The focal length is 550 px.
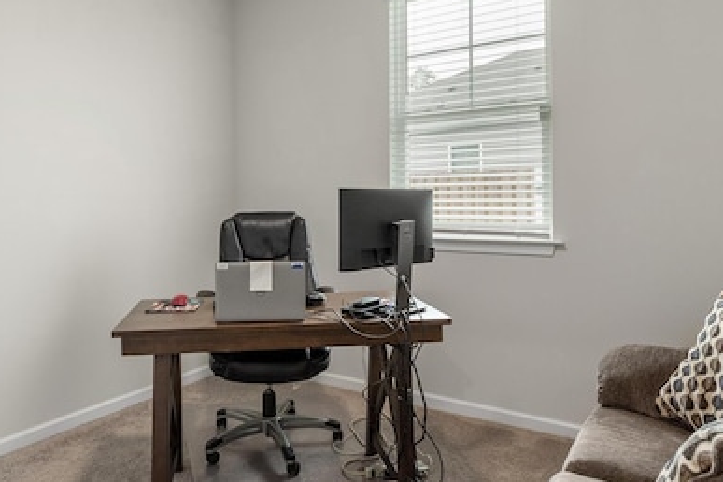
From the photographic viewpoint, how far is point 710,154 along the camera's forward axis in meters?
2.53

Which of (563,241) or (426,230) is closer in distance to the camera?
(426,230)

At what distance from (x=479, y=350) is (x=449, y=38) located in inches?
68.6

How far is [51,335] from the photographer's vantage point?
2.76m

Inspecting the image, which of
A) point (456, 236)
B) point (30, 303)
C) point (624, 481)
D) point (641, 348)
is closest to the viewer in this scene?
point (624, 481)

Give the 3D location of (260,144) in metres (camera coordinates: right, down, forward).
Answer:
(-0.72, -0.69, 3.77)

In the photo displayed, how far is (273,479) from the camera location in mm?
2377

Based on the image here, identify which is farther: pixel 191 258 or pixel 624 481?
pixel 191 258

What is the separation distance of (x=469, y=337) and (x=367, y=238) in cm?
134

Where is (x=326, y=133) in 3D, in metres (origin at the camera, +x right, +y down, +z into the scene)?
(-0.24, -0.70, 3.49)

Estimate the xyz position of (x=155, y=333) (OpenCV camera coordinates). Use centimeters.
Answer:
(-73, 32, 189)

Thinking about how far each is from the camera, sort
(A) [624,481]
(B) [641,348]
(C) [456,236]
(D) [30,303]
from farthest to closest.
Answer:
1. (C) [456,236]
2. (D) [30,303]
3. (B) [641,348]
4. (A) [624,481]

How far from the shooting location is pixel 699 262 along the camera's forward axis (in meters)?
2.59

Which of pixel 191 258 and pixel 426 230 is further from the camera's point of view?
pixel 191 258

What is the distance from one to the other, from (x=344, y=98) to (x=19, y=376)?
2.37 meters

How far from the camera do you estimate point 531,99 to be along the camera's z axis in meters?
2.90

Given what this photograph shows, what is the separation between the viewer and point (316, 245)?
359 centimetres

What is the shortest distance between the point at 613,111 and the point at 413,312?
1433 mm

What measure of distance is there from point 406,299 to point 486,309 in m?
1.07

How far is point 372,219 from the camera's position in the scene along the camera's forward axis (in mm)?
2075

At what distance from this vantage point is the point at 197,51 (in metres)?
3.55

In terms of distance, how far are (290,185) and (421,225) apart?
160 centimetres

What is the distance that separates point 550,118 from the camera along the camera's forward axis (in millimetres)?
2858
